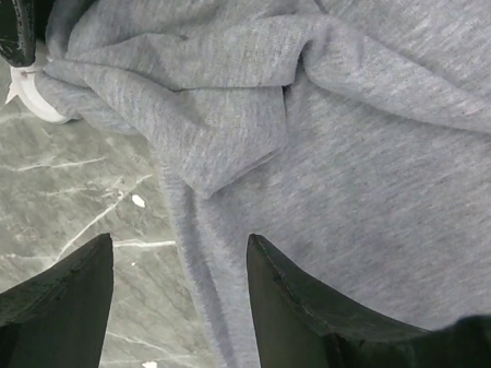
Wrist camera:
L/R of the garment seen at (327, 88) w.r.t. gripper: Right.
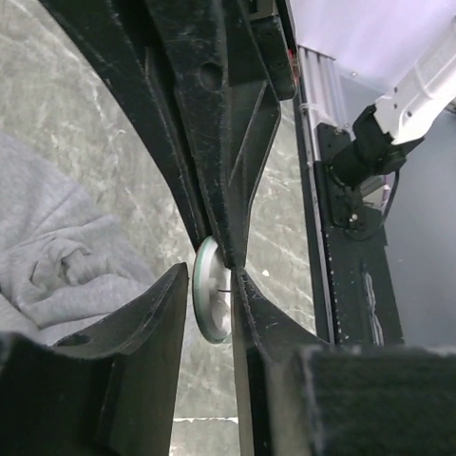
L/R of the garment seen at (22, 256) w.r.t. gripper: Left.
